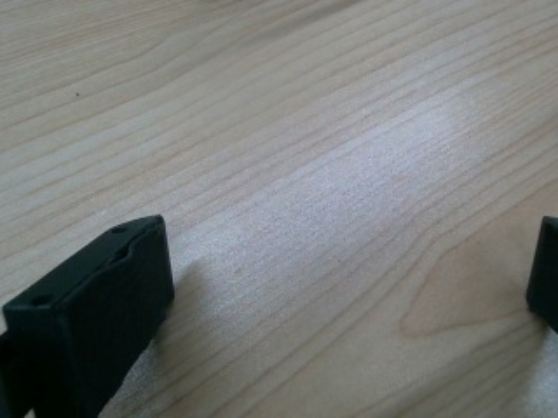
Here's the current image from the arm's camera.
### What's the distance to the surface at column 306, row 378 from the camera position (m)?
Maybe 0.088 metres.

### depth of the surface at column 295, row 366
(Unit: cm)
That's 9.0 centimetres.

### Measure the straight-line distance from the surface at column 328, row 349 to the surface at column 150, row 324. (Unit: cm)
They're about 4.1 centimetres apart.

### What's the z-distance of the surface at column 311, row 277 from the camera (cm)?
Roughly 9.9 centimetres from the viewpoint.

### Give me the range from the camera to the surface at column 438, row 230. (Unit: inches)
It's roughly 4.0 inches from the lens.

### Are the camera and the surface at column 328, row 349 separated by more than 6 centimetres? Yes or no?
Yes

